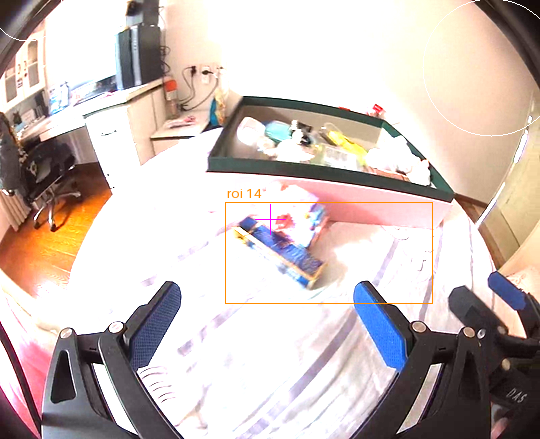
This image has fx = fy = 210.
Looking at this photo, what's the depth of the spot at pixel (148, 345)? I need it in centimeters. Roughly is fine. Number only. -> 7
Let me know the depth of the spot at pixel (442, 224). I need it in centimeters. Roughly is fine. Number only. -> 21
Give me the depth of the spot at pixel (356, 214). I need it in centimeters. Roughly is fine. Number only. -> 19
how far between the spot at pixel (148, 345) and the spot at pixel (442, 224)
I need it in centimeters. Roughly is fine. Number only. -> 33
